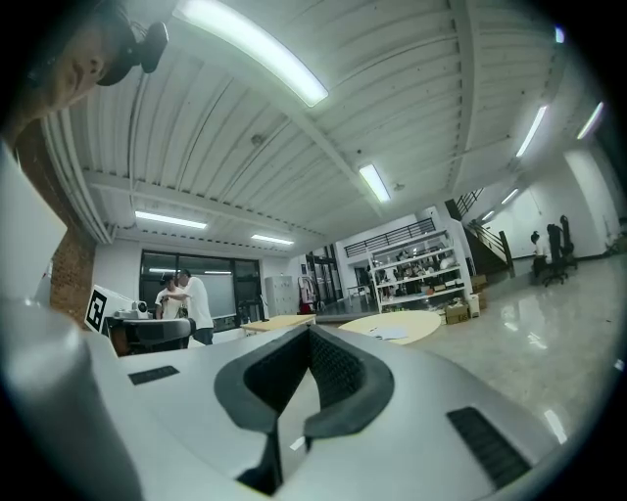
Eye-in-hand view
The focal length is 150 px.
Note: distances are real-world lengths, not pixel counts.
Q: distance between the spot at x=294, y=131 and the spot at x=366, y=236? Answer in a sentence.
They're about 835 centimetres apart.

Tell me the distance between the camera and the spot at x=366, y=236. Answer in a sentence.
The depth is 888 centimetres.

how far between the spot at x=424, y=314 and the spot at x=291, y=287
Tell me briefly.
448 centimetres

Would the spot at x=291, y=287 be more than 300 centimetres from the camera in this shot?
yes

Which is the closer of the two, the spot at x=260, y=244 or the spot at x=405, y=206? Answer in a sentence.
The spot at x=405, y=206 is closer to the camera.

